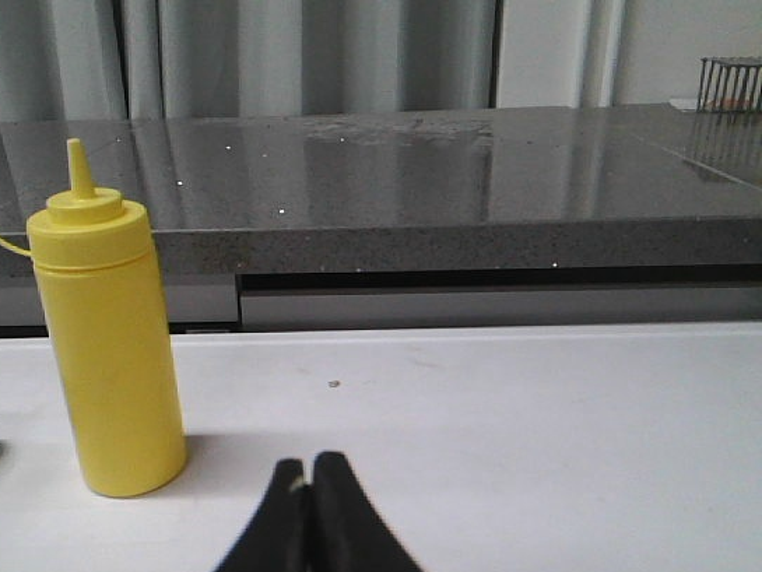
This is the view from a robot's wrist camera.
1. How far across, left or right, is the bottle located at (x=92, y=252) from the jaws, in inches? Roughly is fine. Tell me briefly.
Roughly 4 inches left.
2. how much further forward from the jaw tips to the bottle located at (x=92, y=252)
Give it in inches. Roughly is fine. Tell me briefly.
9 inches forward.
